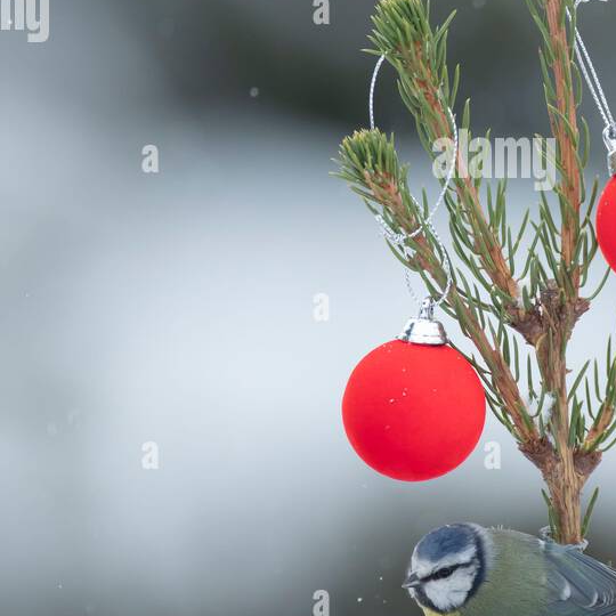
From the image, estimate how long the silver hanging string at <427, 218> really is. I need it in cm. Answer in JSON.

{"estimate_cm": 9.6}

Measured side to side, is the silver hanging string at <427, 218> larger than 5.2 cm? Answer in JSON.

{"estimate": false}

